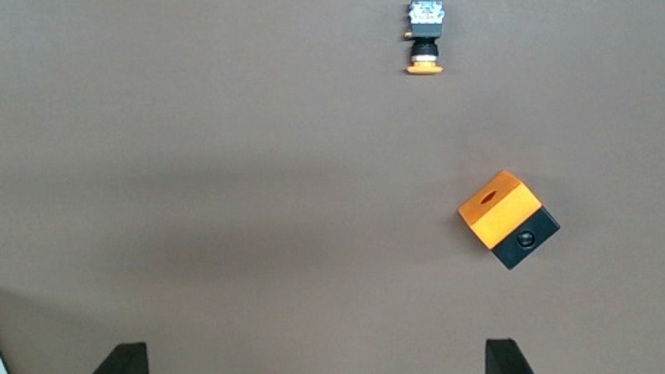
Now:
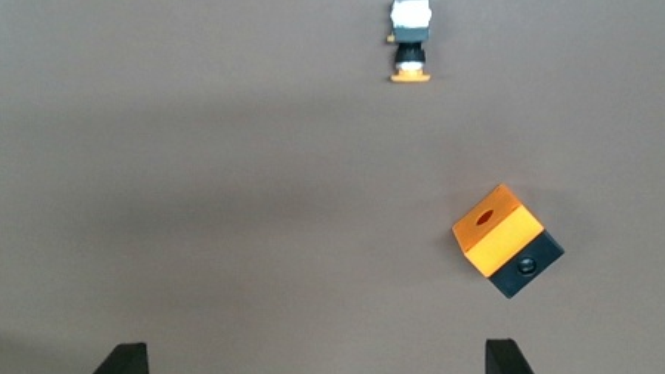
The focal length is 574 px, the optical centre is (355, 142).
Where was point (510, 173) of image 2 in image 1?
[512, 160]
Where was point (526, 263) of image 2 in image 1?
[526, 237]
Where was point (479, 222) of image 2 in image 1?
[483, 201]
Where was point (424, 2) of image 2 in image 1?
[439, 3]
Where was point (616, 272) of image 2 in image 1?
[608, 256]
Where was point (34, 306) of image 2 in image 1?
[70, 273]
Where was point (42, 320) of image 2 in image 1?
[76, 286]
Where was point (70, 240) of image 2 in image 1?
[108, 210]
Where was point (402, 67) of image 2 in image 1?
[418, 59]
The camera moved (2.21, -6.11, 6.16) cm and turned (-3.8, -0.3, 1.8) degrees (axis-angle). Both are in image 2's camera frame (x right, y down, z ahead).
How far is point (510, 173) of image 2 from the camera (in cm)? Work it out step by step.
In image 1: (512, 160)
Lens distortion: small
With the camera's turn undone = (512, 160) rotated by (3.8, 0.3, -1.8) degrees = (515, 117)
Parallax in y = 117 - 173 = -56 px
Pixels from centre = 117 - 142 = -25 px
Depth = (focal length * move down - pixels from centre * move ahead) / parallax = (574 * (-6.11) - (-25) * 6.16) / (-56) = (-3507.14 - (-154)) / (-56) = -3353.14 / (-56) = 59.9 cm
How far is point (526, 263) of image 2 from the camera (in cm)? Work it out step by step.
In image 1: (526, 237)
Lens distortion: small
With the camera's turn undone = (526, 237) rotated by (3.8, 0.3, -1.8) degrees = (530, 193)
Parallax in y = 193 - 263 = -70 px
Pixels from centre = 193 - 142 = 51 px
Depth = (focal length * move down - pixels from centre * move ahead) / parallax = (574 * (-6.11) - 51 * 6.16) / (-70) = (-3507.14 - 314.16) / (-70) = -3821.3 / (-70) = 54.6 cm
